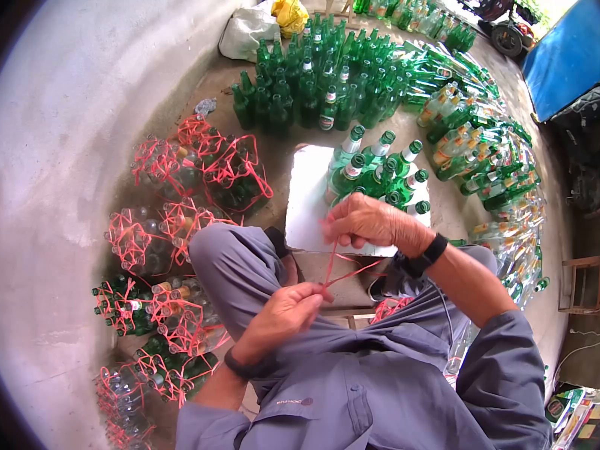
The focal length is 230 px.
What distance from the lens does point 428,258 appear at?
29.6 centimetres

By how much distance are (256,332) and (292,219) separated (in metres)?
0.411

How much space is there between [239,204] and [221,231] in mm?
344

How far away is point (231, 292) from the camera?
14.57 inches

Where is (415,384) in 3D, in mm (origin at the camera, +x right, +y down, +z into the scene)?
(162, 234, 245)

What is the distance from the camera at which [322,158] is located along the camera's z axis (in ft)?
2.294

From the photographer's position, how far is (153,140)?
0.651 m

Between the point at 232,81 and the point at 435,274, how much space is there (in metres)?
1.207

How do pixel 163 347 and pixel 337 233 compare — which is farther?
pixel 163 347

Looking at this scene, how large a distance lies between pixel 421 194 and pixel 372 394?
62.4cm

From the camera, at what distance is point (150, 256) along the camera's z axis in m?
0.645

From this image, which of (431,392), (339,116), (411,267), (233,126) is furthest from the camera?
(233,126)

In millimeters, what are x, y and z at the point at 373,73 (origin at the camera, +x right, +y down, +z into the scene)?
(303, -662, 809)

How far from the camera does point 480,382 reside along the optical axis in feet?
0.548

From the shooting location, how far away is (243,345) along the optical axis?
288 millimetres

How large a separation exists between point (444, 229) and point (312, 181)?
2.148 ft

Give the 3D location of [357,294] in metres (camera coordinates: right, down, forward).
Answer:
(0.214, 0.263, 0.824)

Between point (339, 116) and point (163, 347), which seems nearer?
point (163, 347)

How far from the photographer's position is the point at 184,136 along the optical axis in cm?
91.0

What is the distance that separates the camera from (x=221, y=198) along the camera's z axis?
0.713 metres

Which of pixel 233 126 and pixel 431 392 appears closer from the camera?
pixel 431 392

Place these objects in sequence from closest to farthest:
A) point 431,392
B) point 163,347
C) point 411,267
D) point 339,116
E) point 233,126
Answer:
point 431,392
point 411,267
point 163,347
point 339,116
point 233,126

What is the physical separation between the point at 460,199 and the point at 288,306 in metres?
1.013
